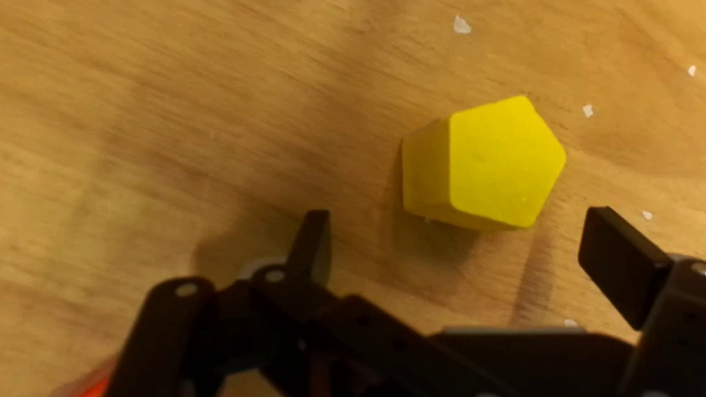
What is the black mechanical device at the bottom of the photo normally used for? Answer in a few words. Gripping and picking up objects
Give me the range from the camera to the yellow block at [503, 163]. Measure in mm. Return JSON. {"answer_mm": 137}
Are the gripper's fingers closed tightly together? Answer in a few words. No, they are apart.
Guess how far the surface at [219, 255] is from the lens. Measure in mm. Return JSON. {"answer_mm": 162}
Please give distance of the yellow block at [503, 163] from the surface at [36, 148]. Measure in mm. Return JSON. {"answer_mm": 144}
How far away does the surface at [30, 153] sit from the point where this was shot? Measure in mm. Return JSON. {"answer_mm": 153}
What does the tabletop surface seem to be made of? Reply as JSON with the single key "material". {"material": "wood"}
